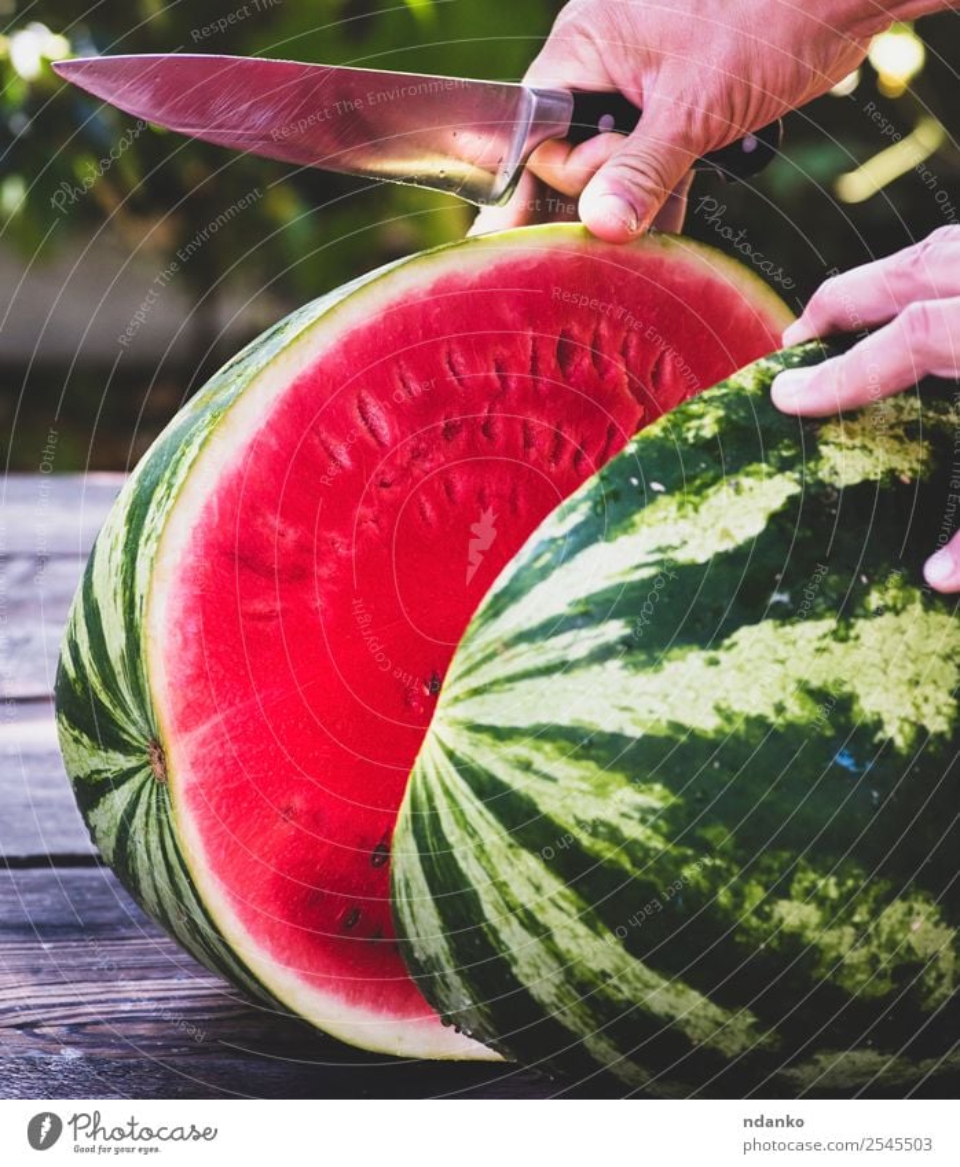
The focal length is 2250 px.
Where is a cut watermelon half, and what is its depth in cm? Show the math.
Position in the image: (378, 569)
Endpoints: (179, 934), (564, 226)
Span in the image = √((564 − 179)² + (934 − 226)²) = 806 px
Real span ≈ 30.0 cm
Depth = focal length × real span / span in the image = 2250 × 30.0 / 806 = 83.7 cm
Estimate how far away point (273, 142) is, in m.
0.890
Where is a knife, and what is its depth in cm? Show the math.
Position in the image: (373, 120)
Endpoints: (54, 65), (769, 158)
Span in the image = √((769 − 54)² + (158 − 65)²) = 721 px
Real span ≈ 28.2 cm
Depth = focal length × real span / span in the image = 2250 × 28.2 / 721 = 88.0 cm
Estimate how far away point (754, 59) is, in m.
0.942
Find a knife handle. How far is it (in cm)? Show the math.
Position in the image: (627, 120)
Endpoints: (575, 112), (770, 158)
Span in the image = √((770 − 575)² + (158 − 112)²) = 200 px
Real span ≈ 8.3 cm
Depth = focal length × real span / span in the image = 2250 × 8.3 / 200 = 93.4 cm
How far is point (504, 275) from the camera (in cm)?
84.5
